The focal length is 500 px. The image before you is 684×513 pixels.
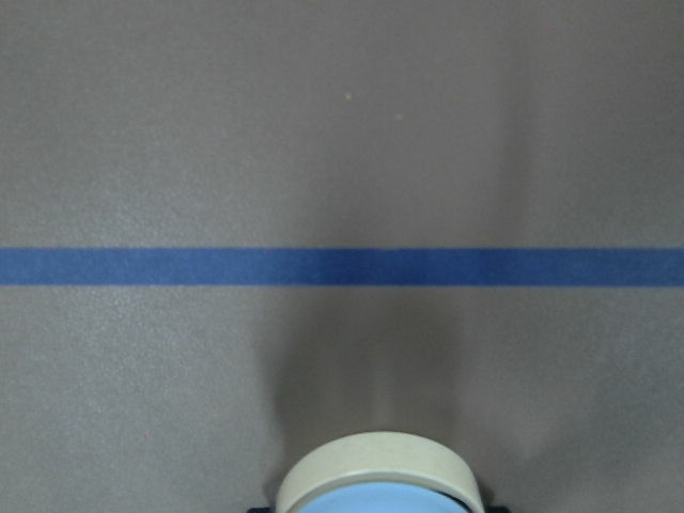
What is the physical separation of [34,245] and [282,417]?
86 mm

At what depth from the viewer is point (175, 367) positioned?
14.8 cm

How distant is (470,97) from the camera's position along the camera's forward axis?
115 mm

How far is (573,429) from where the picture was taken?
0.499ft

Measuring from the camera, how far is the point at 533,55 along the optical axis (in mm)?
111

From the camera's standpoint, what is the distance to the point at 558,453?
0.512 feet

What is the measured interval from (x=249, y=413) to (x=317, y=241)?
61mm

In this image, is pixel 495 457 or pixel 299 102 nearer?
pixel 299 102

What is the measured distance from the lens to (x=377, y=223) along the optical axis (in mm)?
128

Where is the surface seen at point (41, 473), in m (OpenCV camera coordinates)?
(-0.102, 0.073, 0.167)

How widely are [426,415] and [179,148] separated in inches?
4.10

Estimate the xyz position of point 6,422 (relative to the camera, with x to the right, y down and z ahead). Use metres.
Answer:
(-0.108, 0.053, 0.158)

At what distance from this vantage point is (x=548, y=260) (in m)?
0.131

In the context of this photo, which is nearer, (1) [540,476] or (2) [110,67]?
(2) [110,67]

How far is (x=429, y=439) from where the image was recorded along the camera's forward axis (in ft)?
0.473

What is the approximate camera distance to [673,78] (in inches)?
4.41

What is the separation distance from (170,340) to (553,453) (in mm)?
123

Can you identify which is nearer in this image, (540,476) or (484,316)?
(484,316)

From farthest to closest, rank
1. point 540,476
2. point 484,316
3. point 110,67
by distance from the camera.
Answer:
point 540,476 > point 484,316 > point 110,67

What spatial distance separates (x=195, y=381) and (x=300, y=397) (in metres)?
0.032

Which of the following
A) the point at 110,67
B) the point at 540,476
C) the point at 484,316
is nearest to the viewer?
the point at 110,67

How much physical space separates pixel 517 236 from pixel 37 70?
124mm

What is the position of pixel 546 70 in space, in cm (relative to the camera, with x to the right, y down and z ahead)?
(4.6, -4.3, 11.2)
